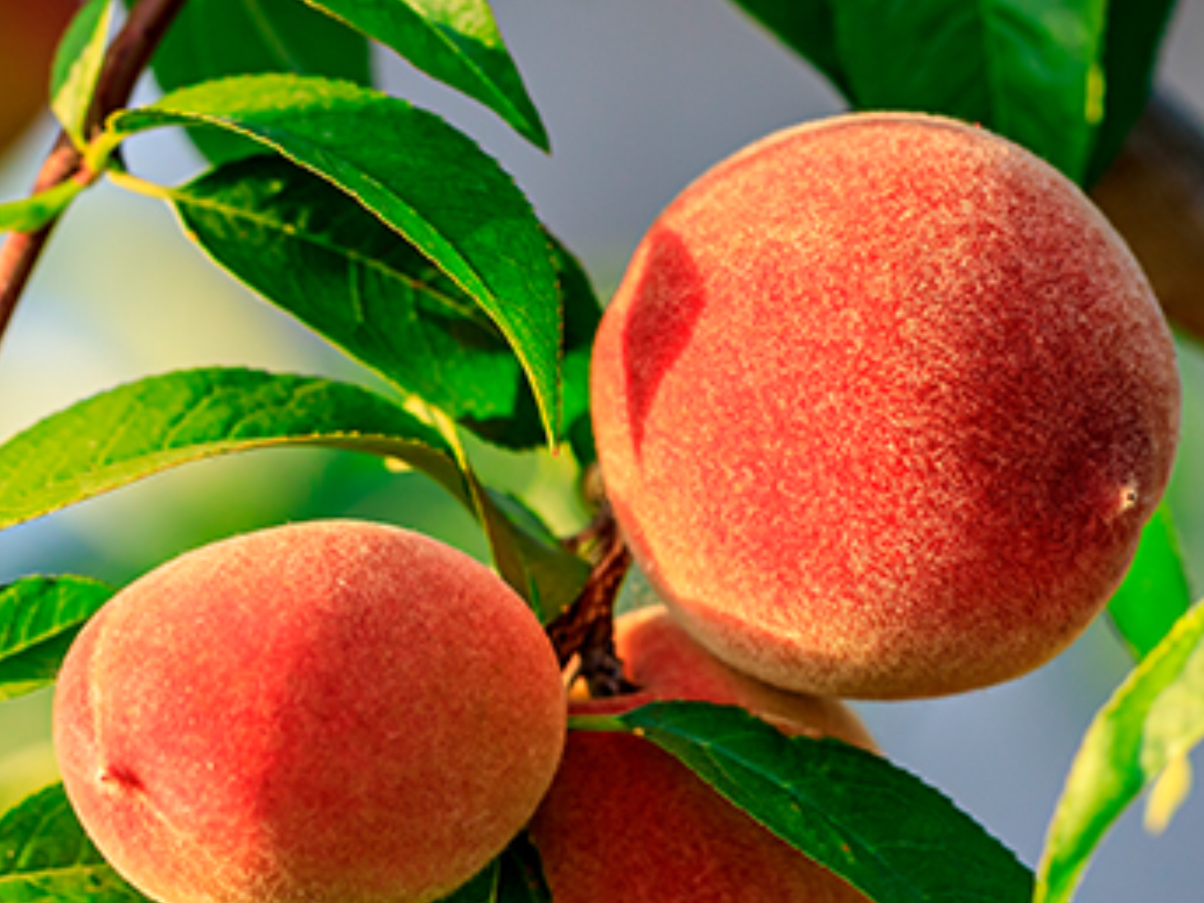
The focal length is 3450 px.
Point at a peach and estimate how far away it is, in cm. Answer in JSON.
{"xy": [887, 404], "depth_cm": 40.9}
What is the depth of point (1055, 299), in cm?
41.5
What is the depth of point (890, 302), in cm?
41.1
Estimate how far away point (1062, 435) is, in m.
0.412
